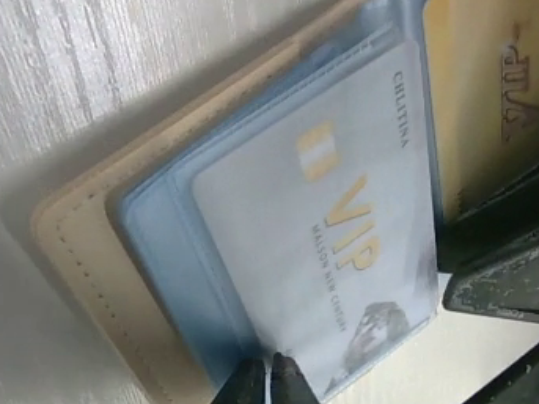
Query: Would moving the gripper 10 cm in its pointing direction leave it still before the gold credit card? Write 1 for yes and 0 for no.
Result: 0
Query: For alignment with the gold credit card, would you move the gripper left or right? Answer in a sentence.
Result: Horizontally, the gold credit card is offset from the gripper to the right.
